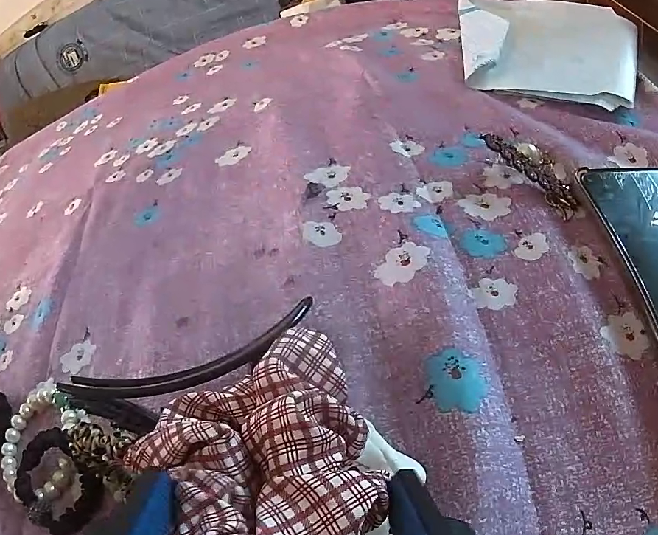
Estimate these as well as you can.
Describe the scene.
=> A purple cloth printed with white and blue flowers covers a broad surface. Near the gripper are a plaid scrunchie, a beaded loop, dark hair ties and a long, curved dark item. Further away are a folded white sheet, a decorated brown hair accessory and part of a phone-like device.
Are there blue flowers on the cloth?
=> Yes, among white ones.
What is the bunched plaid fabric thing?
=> It is a scrunchie for tying hair.
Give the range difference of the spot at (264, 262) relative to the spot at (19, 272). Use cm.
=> -9 centimetres
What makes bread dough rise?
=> Usually yeast.
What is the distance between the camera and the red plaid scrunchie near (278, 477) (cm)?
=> 11 centimetres
